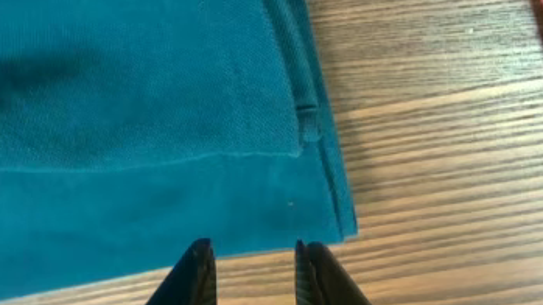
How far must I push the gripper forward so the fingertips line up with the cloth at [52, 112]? 8.5 centimeters.
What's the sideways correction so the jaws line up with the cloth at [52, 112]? Left by 7.7 centimeters.
